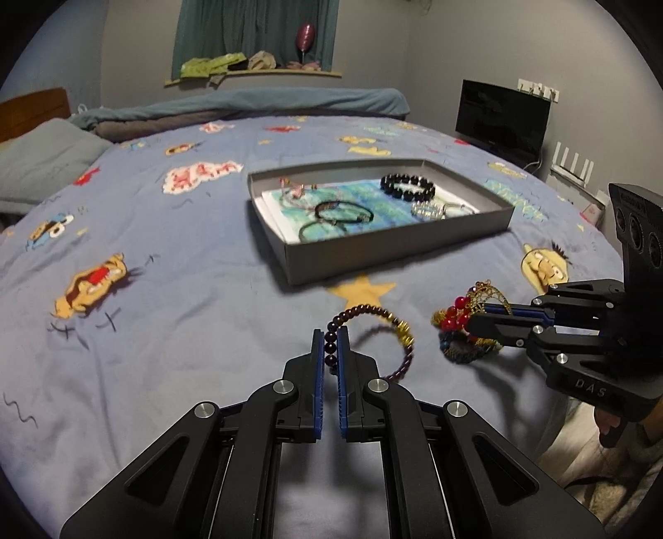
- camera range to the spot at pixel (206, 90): 156.5 cm
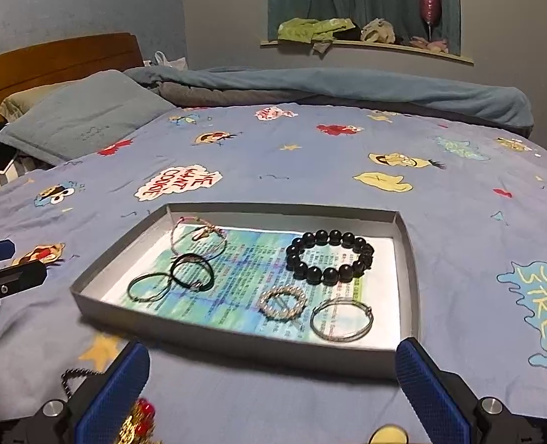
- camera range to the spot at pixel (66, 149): 75.8 cm
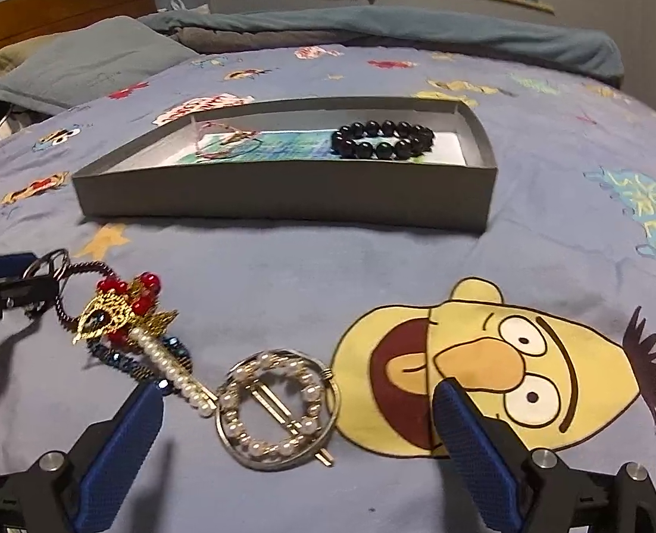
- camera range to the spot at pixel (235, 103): 51.2 cm
